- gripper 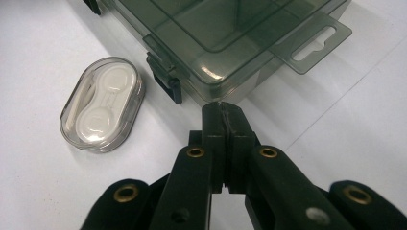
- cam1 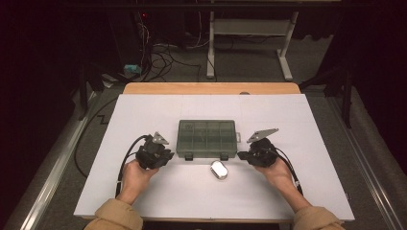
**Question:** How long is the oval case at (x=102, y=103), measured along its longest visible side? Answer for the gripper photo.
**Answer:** 2.4 inches.

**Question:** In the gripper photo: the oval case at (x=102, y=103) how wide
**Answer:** 1.7 inches.

